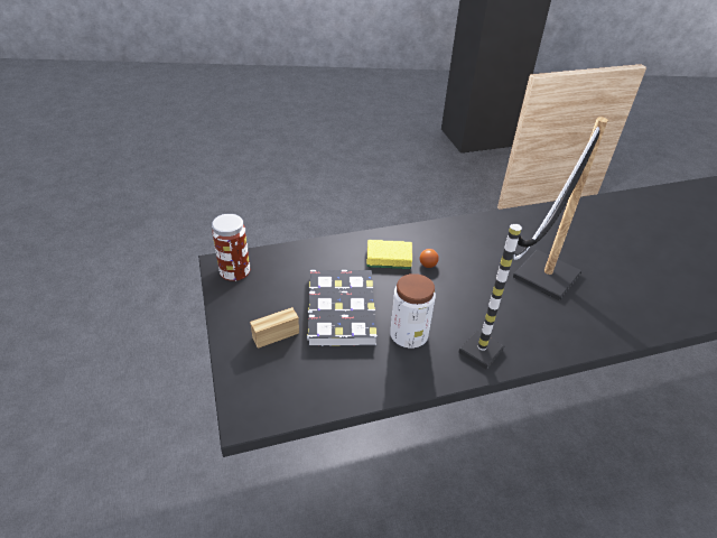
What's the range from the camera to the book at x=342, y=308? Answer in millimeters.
Depth: 1116mm.
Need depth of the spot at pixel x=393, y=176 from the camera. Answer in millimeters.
Somewhere near 2668mm.
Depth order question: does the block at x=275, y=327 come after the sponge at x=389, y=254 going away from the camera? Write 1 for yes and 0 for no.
0
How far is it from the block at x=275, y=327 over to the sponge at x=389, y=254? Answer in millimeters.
Somewhere around 329mm.
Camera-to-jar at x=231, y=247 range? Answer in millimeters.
1131mm.
